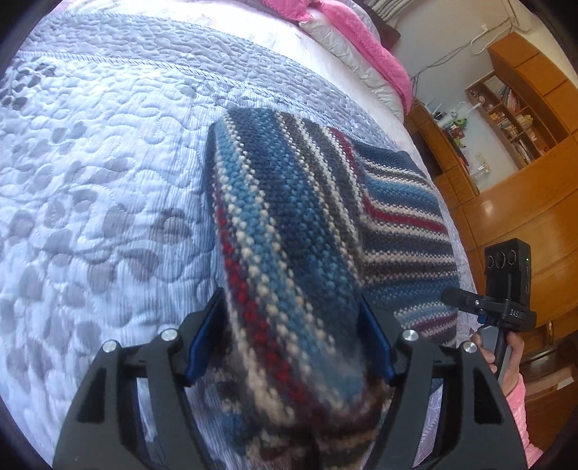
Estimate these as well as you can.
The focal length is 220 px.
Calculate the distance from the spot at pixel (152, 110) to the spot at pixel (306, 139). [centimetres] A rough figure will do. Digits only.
14
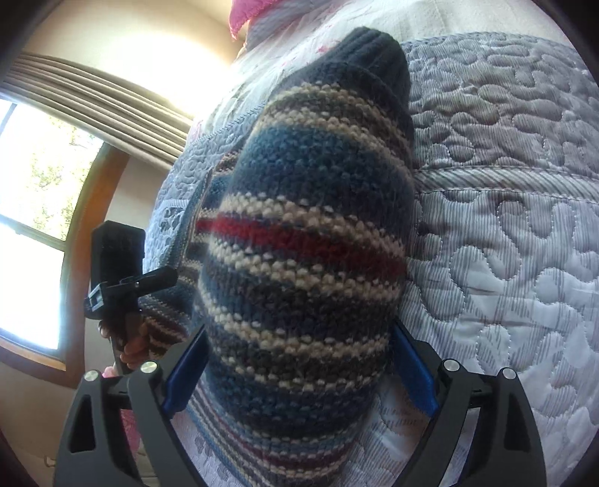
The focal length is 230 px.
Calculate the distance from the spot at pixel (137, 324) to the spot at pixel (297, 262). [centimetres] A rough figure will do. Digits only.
24
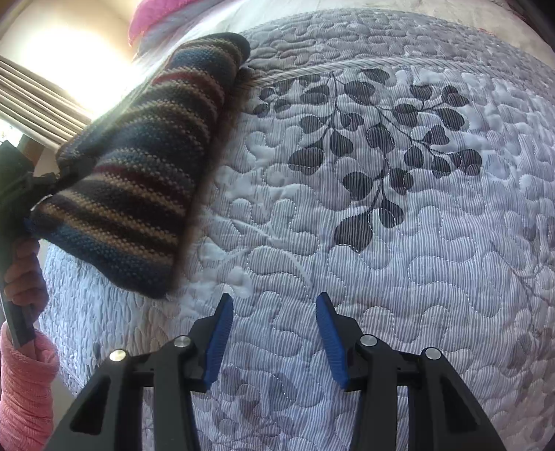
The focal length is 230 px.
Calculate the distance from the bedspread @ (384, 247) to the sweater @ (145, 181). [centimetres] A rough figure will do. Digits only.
17
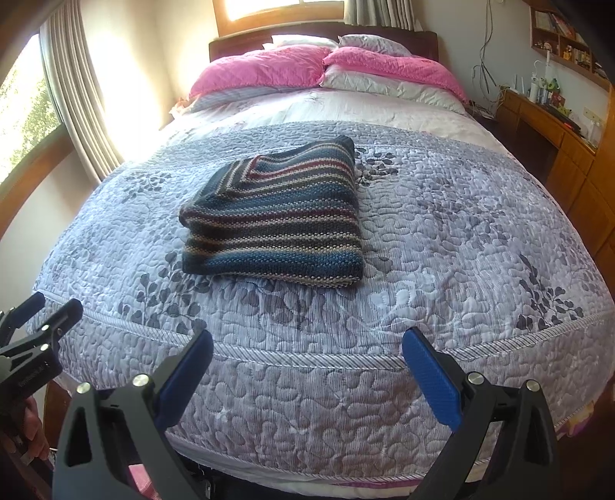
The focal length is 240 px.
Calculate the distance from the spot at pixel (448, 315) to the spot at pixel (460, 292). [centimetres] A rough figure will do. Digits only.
4
